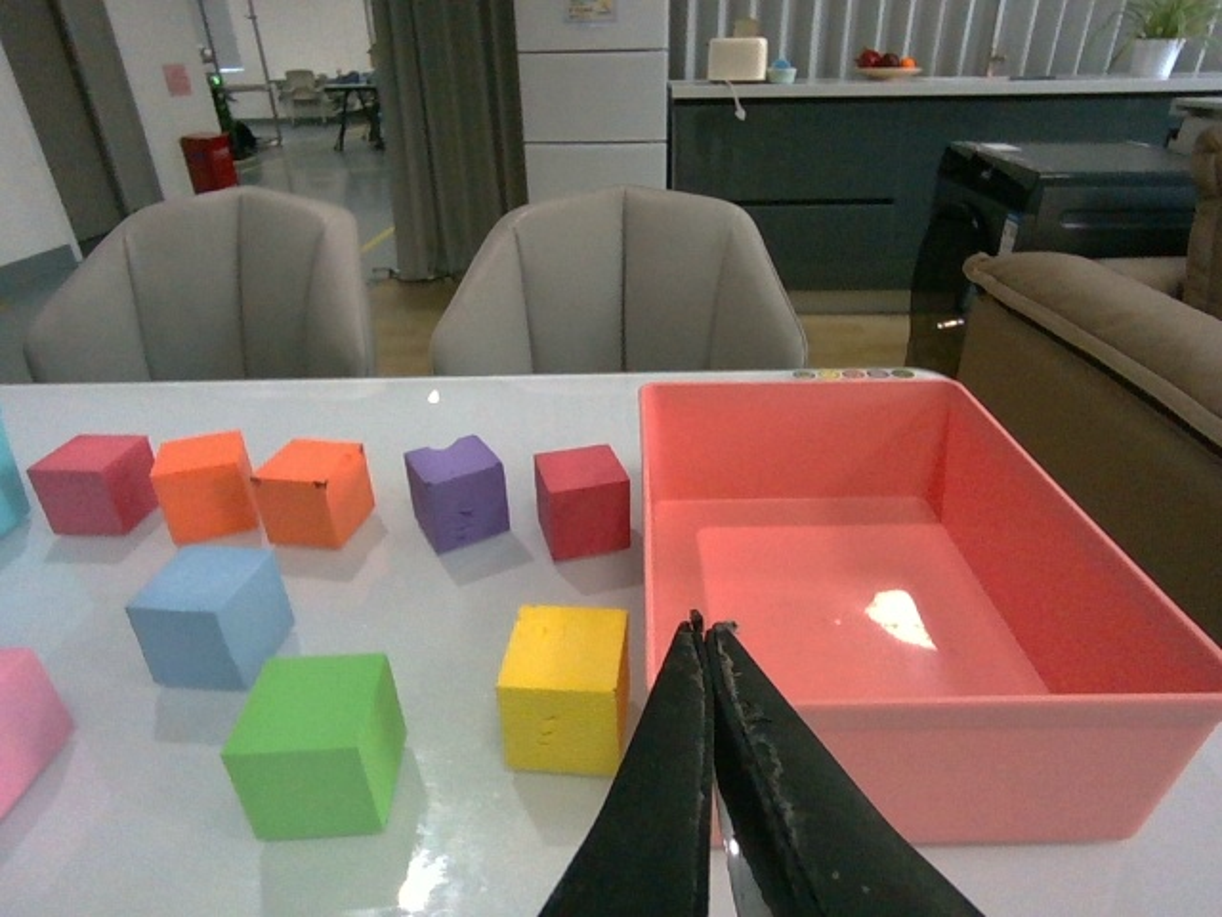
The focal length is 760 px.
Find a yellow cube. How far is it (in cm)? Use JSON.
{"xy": [568, 690], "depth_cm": 36.4}
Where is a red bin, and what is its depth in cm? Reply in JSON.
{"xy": [1070, 767], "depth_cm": 32.2}
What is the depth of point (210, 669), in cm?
44.4
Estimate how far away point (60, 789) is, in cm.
39.5
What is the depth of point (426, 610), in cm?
51.8
